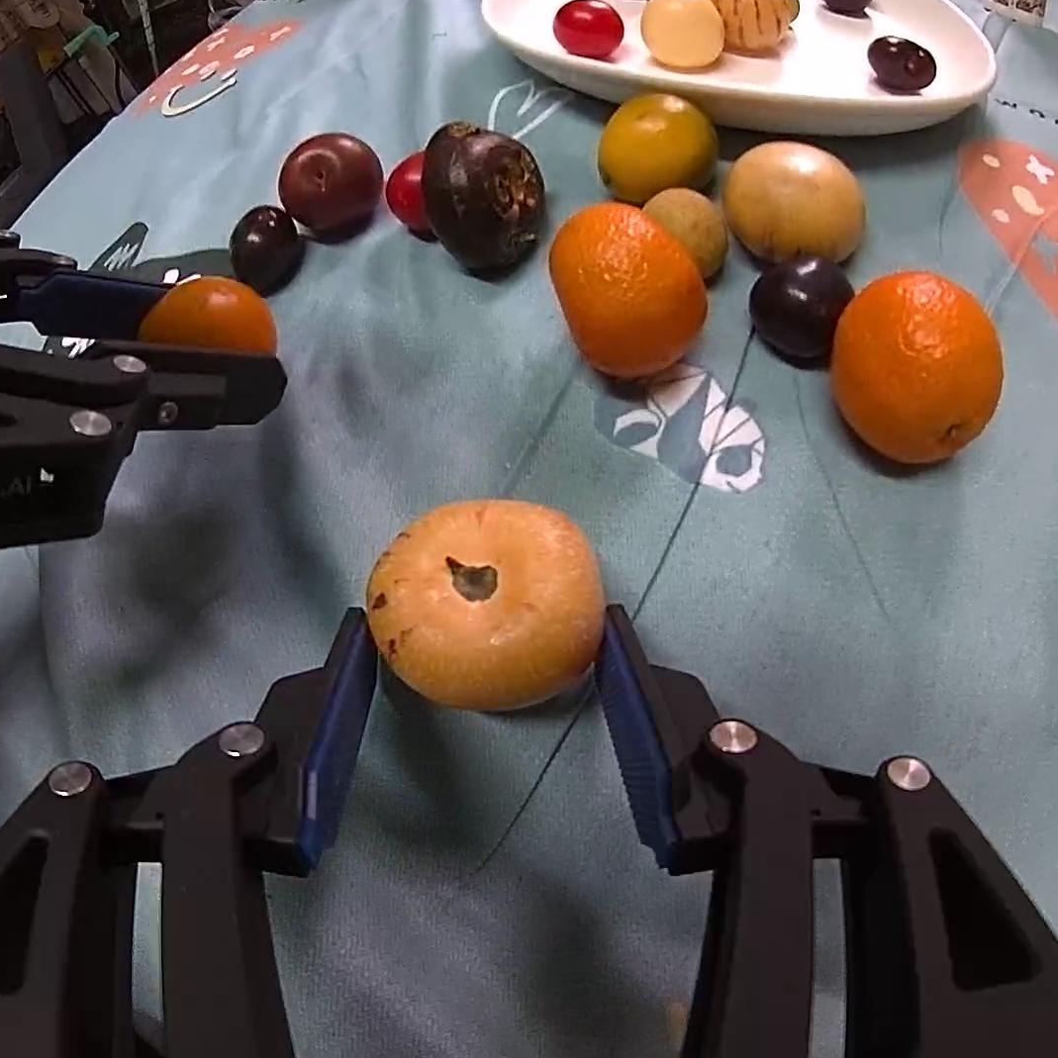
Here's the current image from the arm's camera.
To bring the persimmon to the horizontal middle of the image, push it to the right.
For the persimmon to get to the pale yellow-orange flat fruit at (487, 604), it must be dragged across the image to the right.
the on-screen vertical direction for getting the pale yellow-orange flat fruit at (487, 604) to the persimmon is up
